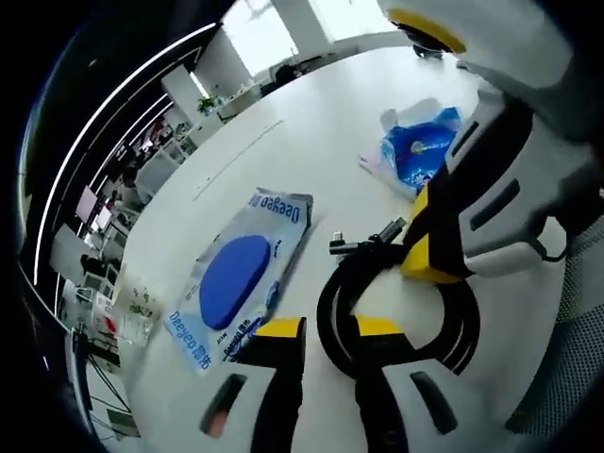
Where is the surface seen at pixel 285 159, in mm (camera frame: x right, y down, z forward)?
(-59, -120, 306)

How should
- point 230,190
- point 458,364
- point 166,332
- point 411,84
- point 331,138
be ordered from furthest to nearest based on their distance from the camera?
point 411,84 → point 230,190 → point 331,138 → point 166,332 → point 458,364

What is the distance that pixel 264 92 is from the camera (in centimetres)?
206.6

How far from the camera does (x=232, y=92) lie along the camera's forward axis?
388.6 cm

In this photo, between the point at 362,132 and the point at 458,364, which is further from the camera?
the point at 362,132

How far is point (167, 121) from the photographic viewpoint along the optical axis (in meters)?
3.632

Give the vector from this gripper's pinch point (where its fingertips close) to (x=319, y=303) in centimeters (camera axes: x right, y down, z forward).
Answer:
(0.1, -0.1, 1.2)

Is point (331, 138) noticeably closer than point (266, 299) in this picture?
No

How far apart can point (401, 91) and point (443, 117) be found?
0.242m

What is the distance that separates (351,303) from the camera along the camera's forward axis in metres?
0.139

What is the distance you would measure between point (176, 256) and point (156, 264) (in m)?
0.099

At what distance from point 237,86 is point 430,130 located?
17.711ft

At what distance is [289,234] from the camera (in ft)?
0.629

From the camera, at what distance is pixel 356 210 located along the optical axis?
0.624 ft

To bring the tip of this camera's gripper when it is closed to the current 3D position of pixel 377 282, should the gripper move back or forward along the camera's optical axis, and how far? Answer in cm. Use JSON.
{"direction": "forward", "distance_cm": 1.9}

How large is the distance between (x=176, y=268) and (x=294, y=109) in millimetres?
476

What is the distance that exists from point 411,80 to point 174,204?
72.5 cm

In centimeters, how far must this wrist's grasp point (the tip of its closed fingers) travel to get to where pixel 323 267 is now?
4.9

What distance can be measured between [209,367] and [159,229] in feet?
1.438

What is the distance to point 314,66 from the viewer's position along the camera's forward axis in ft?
6.227

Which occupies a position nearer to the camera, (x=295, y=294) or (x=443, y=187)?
(x=443, y=187)

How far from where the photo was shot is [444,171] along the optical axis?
98mm

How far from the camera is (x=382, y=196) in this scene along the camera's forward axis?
188mm

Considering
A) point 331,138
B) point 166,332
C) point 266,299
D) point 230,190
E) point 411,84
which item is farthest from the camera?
point 411,84

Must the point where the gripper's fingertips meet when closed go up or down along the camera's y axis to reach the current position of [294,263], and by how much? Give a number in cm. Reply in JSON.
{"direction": "up", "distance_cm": 2.2}

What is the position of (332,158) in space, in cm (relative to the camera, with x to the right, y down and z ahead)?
(1.5, -10.1, 25.7)

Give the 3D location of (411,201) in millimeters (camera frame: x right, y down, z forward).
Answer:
(84, -30, 173)
